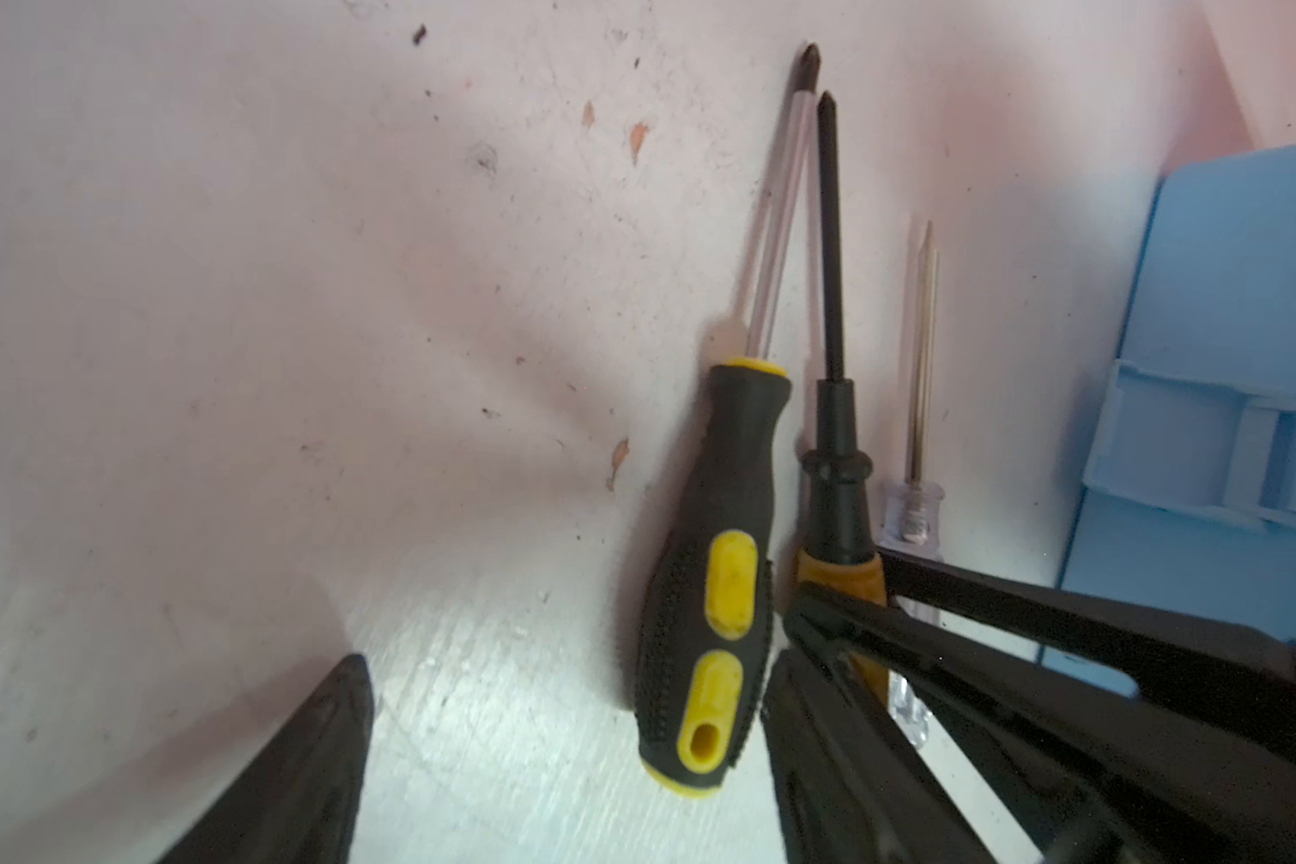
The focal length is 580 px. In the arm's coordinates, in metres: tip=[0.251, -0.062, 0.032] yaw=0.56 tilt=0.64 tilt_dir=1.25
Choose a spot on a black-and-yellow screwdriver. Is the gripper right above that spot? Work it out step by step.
Black-and-yellow screwdriver: pixel (705, 625)
Where the gripper would land: (499, 628)
Gap right in the image ~ 0.036 m
Gap up in the image ~ 0.000 m
Image right, in the arm's axes = (cos(yaw), sin(yaw)) = (cos(0.56), sin(0.56)) = (0.847, 0.531)
Image up, in the arm's axes = (-sin(yaw), cos(yaw)) = (-0.531, 0.847)
Move = gap right * image right + gap up * image up = 0.036 * (0.847, 0.531) + 0.000 * (-0.531, 0.847) = (0.030, 0.019) m
Goal = tip + move = (0.251, -0.062) + (0.030, 0.019) = (0.281, -0.043) m
Length of the move = sqrt(0.030**2 + 0.019**2) = 0.036 m
Lined up (within 0.02 m)? 0.036 >= 0.02, so no
